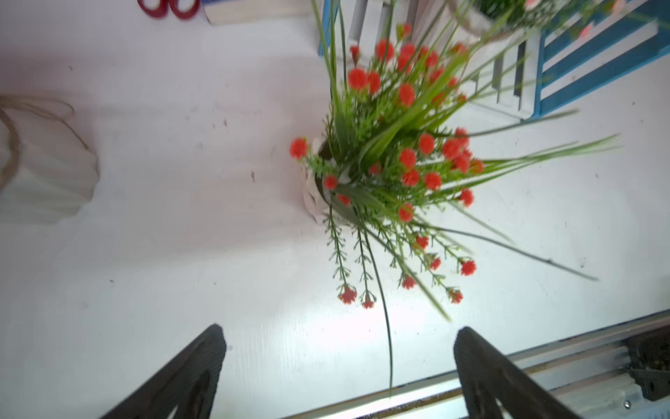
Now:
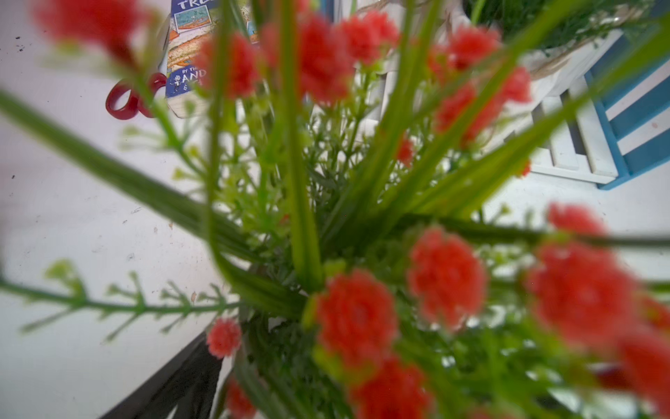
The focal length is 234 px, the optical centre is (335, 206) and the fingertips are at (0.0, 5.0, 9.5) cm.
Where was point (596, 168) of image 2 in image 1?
[522, 108]
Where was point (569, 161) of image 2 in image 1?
[507, 101]
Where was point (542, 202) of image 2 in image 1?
[483, 128]
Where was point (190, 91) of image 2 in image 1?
[223, 1]
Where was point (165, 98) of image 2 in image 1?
[198, 3]
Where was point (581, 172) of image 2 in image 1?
[512, 109]
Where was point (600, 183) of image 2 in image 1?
[522, 118]
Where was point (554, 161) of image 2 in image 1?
[498, 99]
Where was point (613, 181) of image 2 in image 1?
[529, 117]
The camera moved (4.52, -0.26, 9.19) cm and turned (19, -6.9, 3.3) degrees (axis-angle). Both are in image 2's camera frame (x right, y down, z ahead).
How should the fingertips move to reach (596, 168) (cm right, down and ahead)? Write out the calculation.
Same point in image 1: (522, 108)
Lens distortion: small
Without the rotation = (522, 108) rotated by (-19, 6.9, -3.3) degrees = (549, 174)
Parallax in x = 549 - 596 = -47 px
Pixels from centre = 549 - 335 = 214 px
Depth = (focal length × move right - pixels from centre × move ahead) / parallax = (234 × 4.52 - 214 × 9.19) / (-47) = (1057.68 - 1966.66) / (-47) = -908.98 / (-47) = 19.3 cm
Right of the camera ≈ 21.5 cm
Down from the camera ≈ -2.9 cm
Offset = (right, down, depth) - fingertips = (21.5, -2.9, 19.3) - (0.0, 5.0, 9.5) = (21.5, -7.9, 9.8) cm
Would closing now pinch that exact spot? no
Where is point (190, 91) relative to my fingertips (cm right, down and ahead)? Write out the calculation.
Same point in image 1: (223, 1)
Lens distortion: small
Without the rotation = (223, 1) rotated by (-19, 6.9, -3.3) degrees = (266, 120)
Parallax in x = 266 - 190 = 76 px
Pixels from centre = 266 - 335 = -69 px
Depth = (focal length × move right - pixels from centre × move ahead) / parallax = (234 × 4.52 - (-69) × 9.19) / 76 = (1057.68 - (-634.11)) / 76 = 1691.79 / 76 = 22.3 cm
Right of the camera ≈ -13.9 cm
Down from the camera ≈ -10.2 cm
Offset = (right, down, depth) - fingertips = (-13.9, -10.2, 22.3) - (0.0, 5.0, 9.5) = (-13.9, -15.2, 12.8) cm
Would closing now pinch that exact spot? no
